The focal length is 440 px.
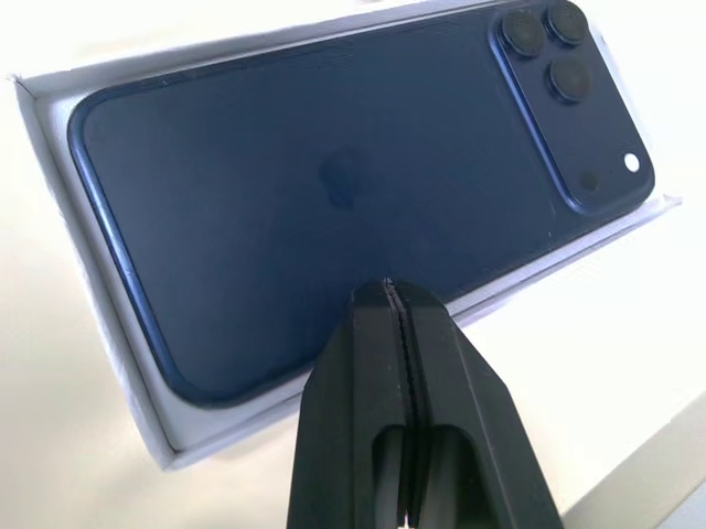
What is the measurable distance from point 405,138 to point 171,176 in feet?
0.192

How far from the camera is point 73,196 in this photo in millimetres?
92

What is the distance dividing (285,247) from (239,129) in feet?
0.097

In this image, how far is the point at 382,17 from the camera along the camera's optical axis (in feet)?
0.458

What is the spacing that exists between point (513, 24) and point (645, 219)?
0.261ft

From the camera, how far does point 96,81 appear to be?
0.323 ft

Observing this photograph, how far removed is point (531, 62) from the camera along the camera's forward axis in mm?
130

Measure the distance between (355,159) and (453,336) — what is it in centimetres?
5.5

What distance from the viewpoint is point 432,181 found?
0.114m

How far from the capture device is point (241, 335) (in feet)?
0.307

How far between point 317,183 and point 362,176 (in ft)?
0.039

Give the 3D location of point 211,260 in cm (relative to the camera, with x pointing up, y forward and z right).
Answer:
(0.1, 9.4, -2.9)

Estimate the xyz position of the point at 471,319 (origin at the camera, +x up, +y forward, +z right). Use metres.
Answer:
(-0.015, 0.122, 0.035)

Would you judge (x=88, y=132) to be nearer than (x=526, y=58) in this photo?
Yes

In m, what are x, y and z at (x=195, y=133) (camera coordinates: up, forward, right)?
(0.029, 0.098, -0.034)

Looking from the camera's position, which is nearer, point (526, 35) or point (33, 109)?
point (33, 109)

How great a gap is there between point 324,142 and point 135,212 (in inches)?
1.82

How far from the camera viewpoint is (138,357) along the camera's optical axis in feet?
0.297

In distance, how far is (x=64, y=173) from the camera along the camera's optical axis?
9.3 cm

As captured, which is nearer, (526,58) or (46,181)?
(46,181)

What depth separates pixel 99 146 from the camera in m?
0.092
